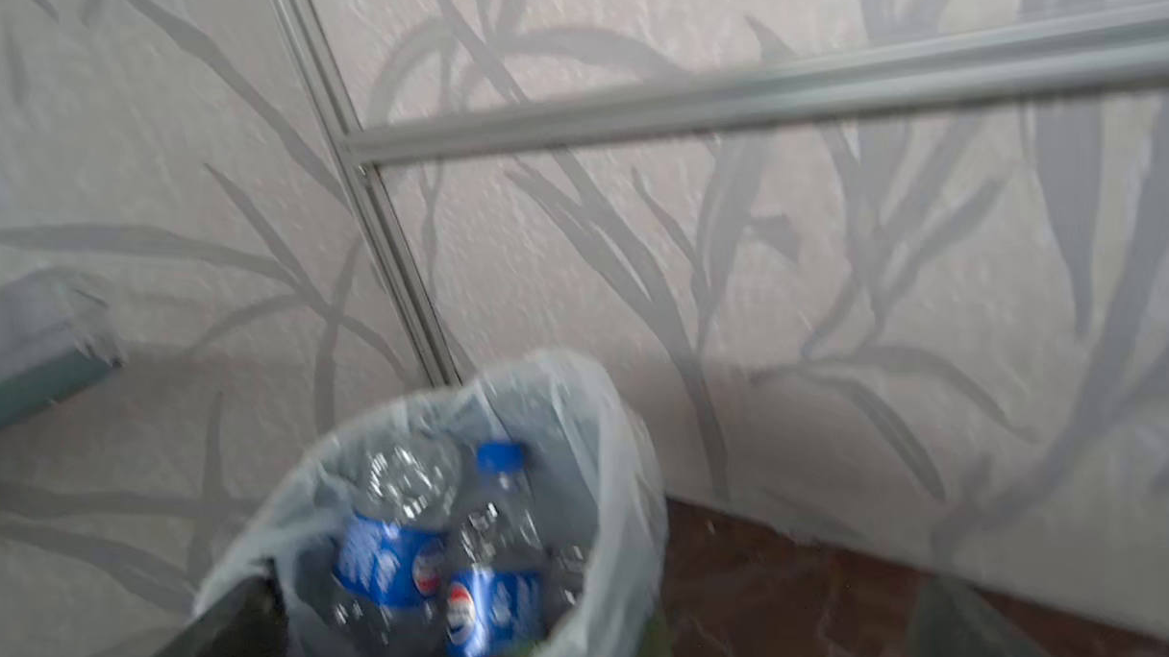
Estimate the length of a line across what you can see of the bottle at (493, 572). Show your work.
Actual size ≈ 5.3 cm
Endpoints: (451, 572), (541, 574)
Size in the image = sqrt((541 - 451)^2 + (574 - 572)^2) = 90 px
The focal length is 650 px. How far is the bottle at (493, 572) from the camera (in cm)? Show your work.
Depth = focal length * actual size / size in the image = 650 * 5.3 / 90 = 38.3 cm
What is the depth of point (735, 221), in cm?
52.9
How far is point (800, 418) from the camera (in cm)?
57.5
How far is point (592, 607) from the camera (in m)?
0.25
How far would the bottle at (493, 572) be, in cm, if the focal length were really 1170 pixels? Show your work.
Depth = focal length * actual size / size in the image = 1170 * 5.3 / 90 = 68.9 cm
